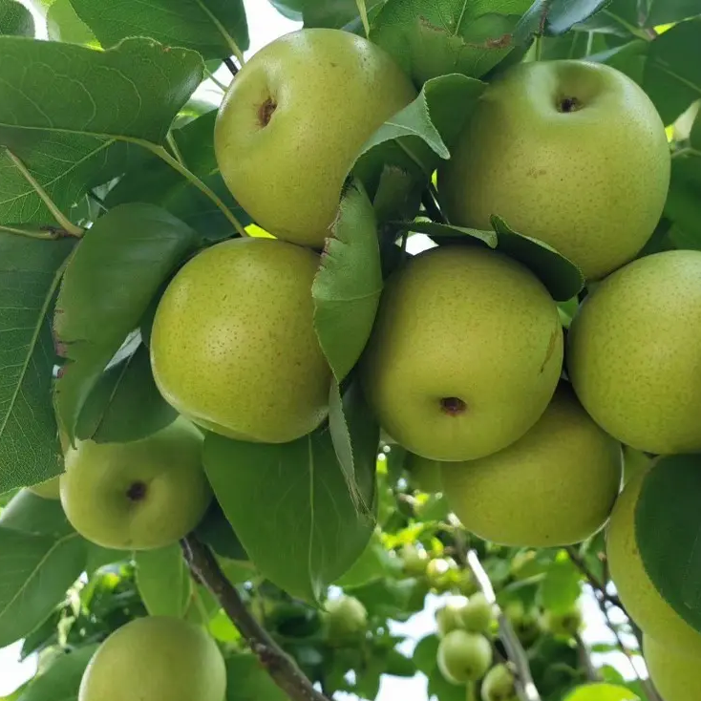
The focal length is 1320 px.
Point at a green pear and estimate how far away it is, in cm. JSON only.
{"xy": [563, 161], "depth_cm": 45.1}
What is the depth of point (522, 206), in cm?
45.7
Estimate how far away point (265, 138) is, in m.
0.44
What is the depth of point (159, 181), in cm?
48.6
